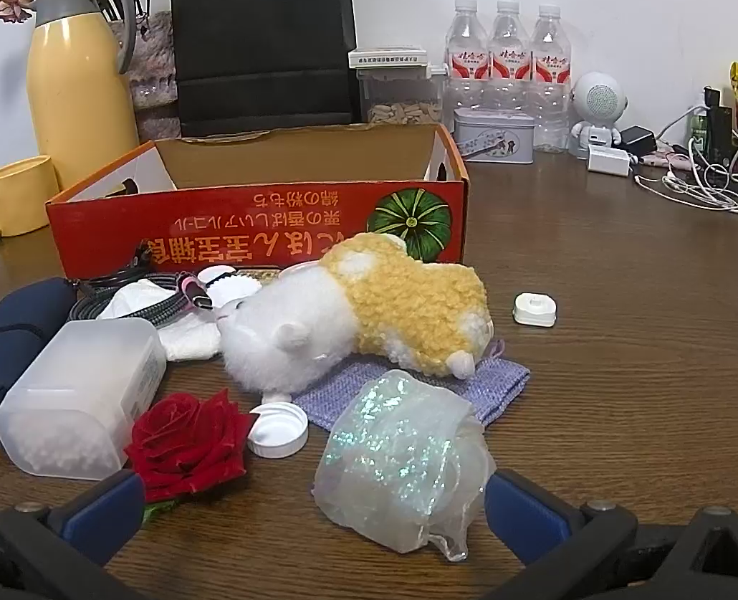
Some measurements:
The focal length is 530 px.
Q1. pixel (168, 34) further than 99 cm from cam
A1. No.

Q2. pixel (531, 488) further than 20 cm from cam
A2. No.

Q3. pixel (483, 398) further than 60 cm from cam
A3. No.

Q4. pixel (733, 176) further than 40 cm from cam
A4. Yes.

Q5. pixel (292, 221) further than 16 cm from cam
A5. Yes.

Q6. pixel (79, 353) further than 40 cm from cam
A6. No.

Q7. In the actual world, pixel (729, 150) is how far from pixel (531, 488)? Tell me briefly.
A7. 84 cm or so.

